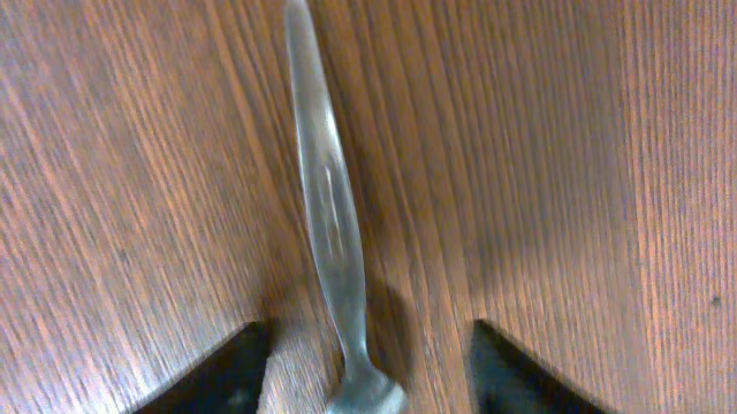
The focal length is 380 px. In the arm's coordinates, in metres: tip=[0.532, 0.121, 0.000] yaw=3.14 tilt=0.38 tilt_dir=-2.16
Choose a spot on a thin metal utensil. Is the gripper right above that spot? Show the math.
Thin metal utensil: at (370, 395)
Where the gripper would land: (359, 325)
Error right in the picture: about 0.003 m
Error up in the picture: about -0.021 m
Picture right, in the arm's axes = (cos(yaw), sin(yaw)) = (cos(3.14), sin(3.14)) = (-1.000, 0.002)
Picture up, in the arm's axes = (-sin(yaw), cos(yaw)) = (-0.002, -1.000)
Move = error right * picture right + error up * picture up = 0.003 * (-1.000, 0.002) + (-0.021) * (-0.002, -1.000) = (-0.003, 0.021) m
Goal = tip + move = (0.532, 0.121) + (-0.003, 0.021) = (0.529, 0.142) m
Distance to move = sqrt((-0.003)^2 + 0.021^2) = 0.021 m
Lined up (within 0.02 m)? 0.021 >= 0.02, so no
